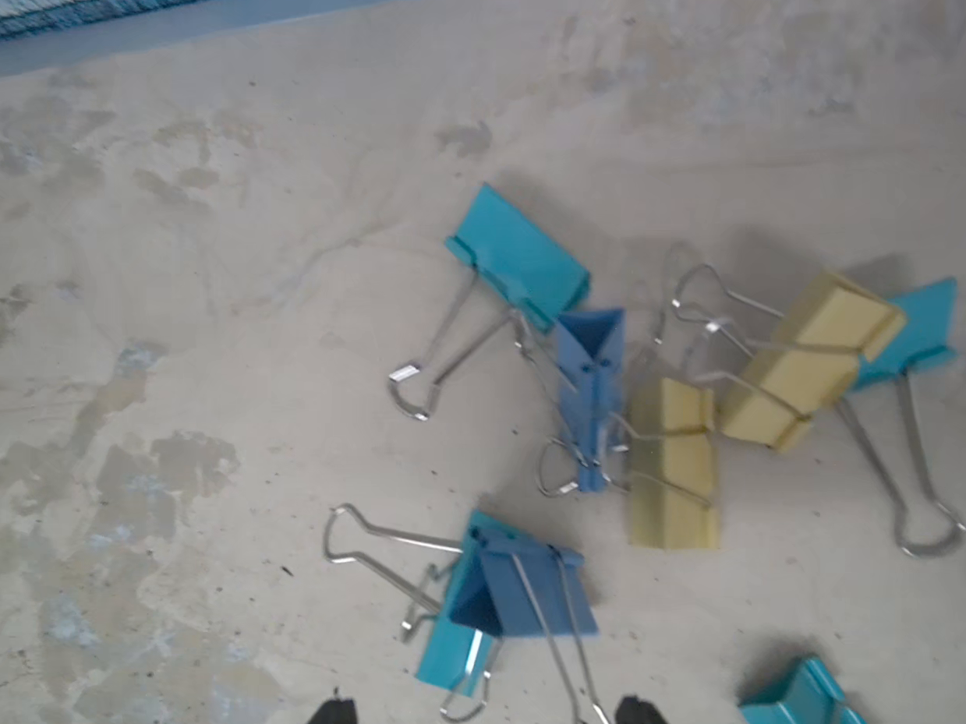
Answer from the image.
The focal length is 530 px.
Between the teal metal binder clip near (919, 349) and the yellow clip near (836, 316), the more distant from the lens is the teal metal binder clip.
The breadth of the yellow clip near (836, 316) is about 3 centimetres.
